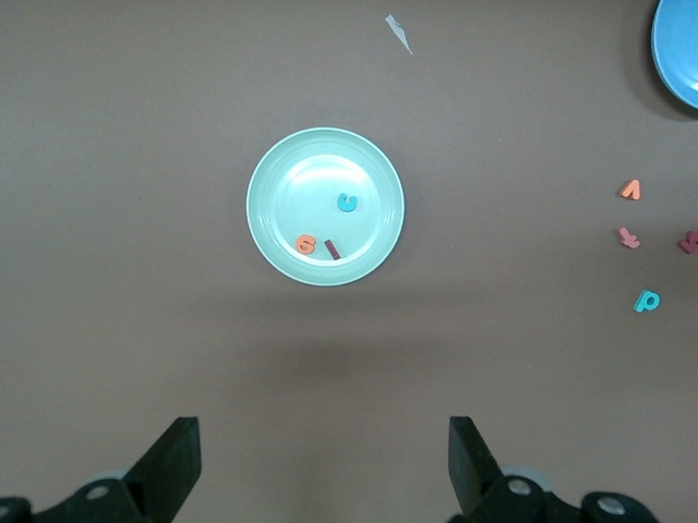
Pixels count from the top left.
### if the hand moves 0.2 metres straight ahead, does it still fall short of the round blue plate at (x=307, y=182)
Reply YES or NO.
YES.

### How far do I shift left or right to line up with the round blue plate at (x=307, y=182)?
0.049 metres to the left.

